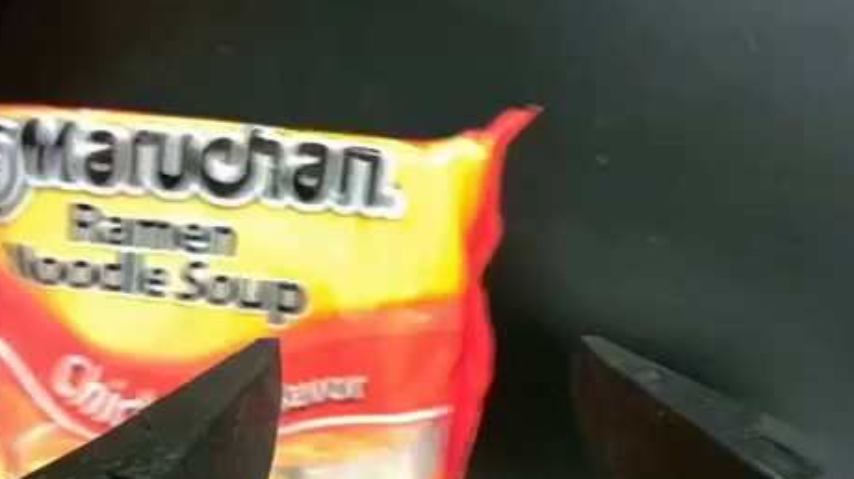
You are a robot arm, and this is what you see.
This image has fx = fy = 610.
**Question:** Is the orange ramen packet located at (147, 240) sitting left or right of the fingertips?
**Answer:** left

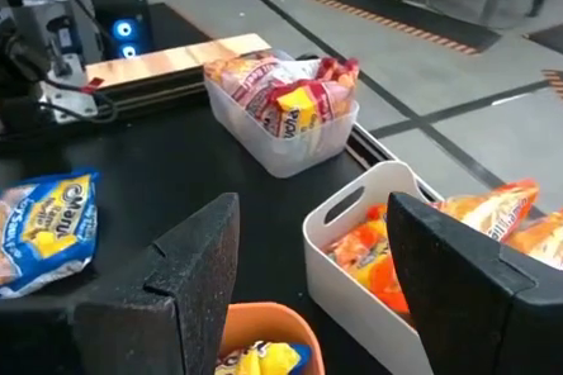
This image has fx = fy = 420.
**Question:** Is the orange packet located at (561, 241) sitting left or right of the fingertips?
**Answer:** right

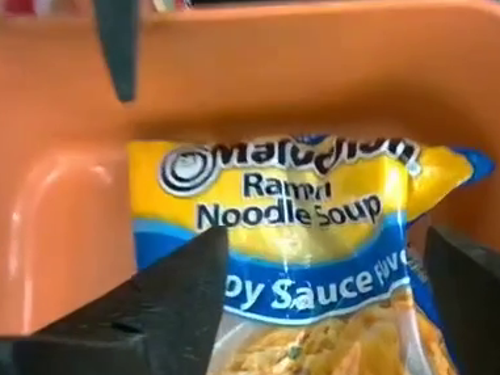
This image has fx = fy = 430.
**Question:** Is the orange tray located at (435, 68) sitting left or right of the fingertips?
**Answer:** right

